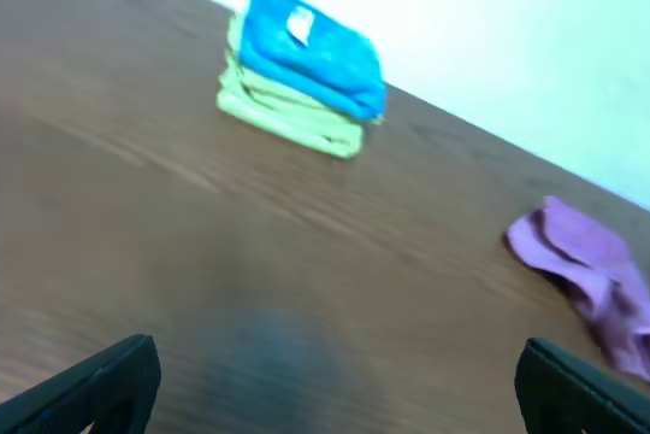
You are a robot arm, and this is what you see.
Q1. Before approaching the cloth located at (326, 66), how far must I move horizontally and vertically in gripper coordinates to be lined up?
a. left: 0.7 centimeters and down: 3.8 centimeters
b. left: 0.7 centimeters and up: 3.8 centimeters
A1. b. left: 0.7 centimeters and up: 3.8 centimeters

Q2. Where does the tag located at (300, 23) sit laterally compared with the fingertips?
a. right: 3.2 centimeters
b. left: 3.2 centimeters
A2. b. left: 3.2 centimeters

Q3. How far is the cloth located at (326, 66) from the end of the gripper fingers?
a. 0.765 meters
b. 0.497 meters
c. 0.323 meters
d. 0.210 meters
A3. c. 0.323 meters

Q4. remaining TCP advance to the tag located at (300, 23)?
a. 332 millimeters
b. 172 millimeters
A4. a. 332 millimeters

